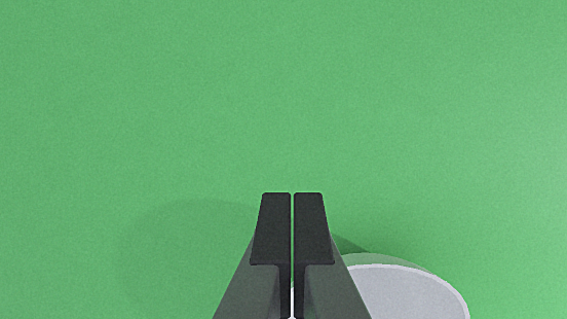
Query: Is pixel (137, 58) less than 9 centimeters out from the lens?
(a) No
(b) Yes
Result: (a)
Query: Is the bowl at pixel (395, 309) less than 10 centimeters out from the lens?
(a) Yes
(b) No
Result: (b)
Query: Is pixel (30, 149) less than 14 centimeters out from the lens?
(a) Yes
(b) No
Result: (b)
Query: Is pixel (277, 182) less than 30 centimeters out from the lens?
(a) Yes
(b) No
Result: (a)
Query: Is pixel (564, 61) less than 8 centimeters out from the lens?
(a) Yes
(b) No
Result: (b)
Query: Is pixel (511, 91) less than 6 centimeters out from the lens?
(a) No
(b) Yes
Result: (a)
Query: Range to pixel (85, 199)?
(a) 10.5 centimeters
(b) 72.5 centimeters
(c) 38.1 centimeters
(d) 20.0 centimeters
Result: (d)
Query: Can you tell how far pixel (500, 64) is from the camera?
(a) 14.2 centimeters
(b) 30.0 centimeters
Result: (a)
